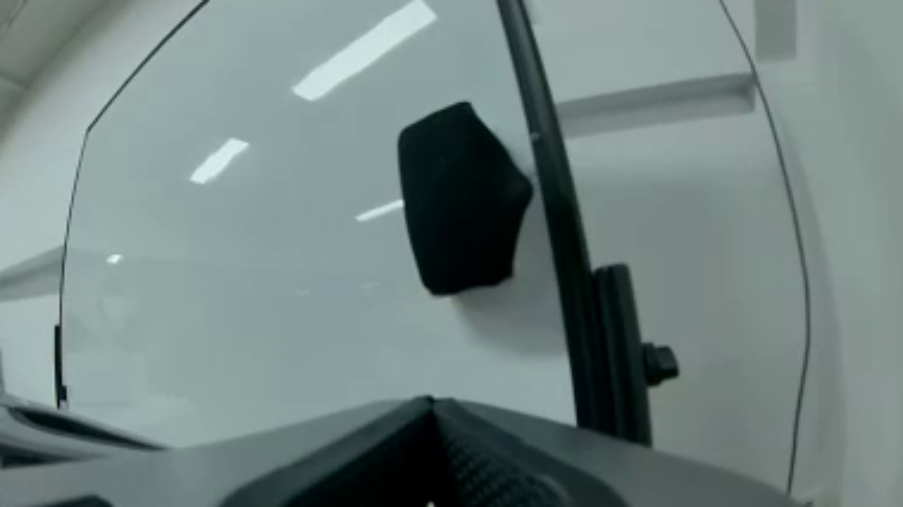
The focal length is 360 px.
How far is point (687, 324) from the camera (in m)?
0.515
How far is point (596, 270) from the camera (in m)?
0.187
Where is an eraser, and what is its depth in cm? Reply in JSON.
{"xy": [461, 198], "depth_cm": 19.1}
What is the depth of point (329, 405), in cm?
24.7
